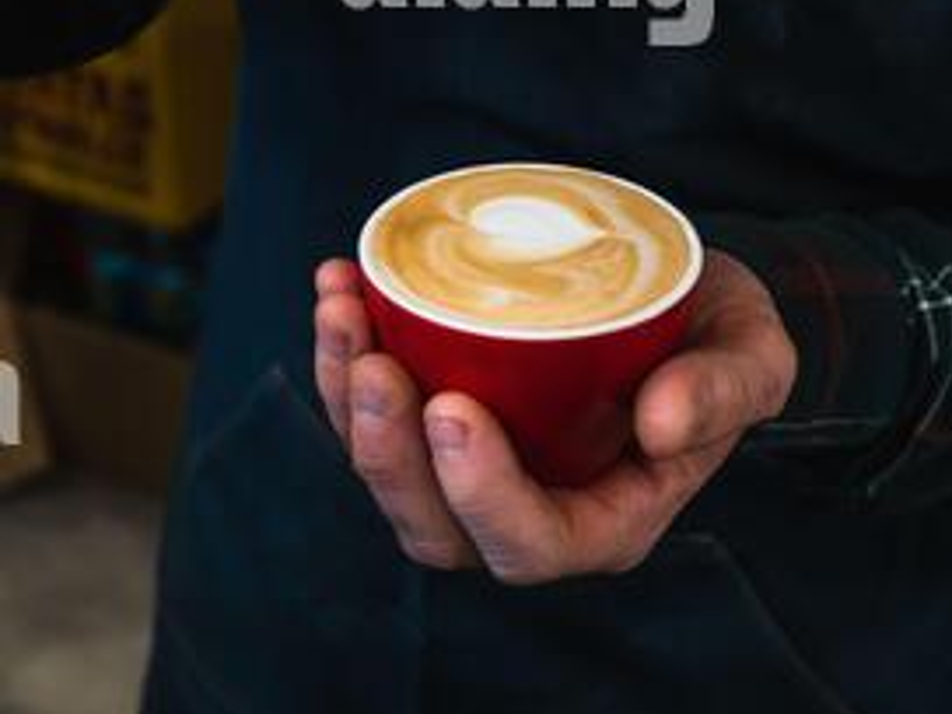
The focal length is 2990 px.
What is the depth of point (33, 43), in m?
0.971
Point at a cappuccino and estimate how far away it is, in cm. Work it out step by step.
Position in the image: (533, 246)
Edge pixels: (365, 239), (698, 253)
Span in pixels = √((698 − 365)² + (253 − 239)²) = 333 px
Physical span ≈ 9.7 cm
Distance = focal length × physical span / span in pixels = 2990 × 9.7 / 333 = 87.1 cm
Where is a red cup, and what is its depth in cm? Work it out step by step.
Position in the image: (537, 362)
Edge pixels: (369, 309), (638, 383)
Span in pixels = √((638 − 369)² + (383 − 309)²) = 279 px
Physical span ≈ 7.9 cm
Distance = focal length × physical span / span in pixels = 2990 × 7.9 / 279 = 84.7 cm
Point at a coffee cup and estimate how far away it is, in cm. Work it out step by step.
Position in the image: (533, 299)
Edge pixels: (369, 218), (659, 362)
Span in pixels = √((659 − 369)² + (362 − 218)²) = 324 px
Physical span ≈ 9.3 cm
Distance = focal length × physical span / span in pixels = 2990 × 9.3 / 324 = 85.8 cm
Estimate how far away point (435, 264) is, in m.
0.861
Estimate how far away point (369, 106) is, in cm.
108.8
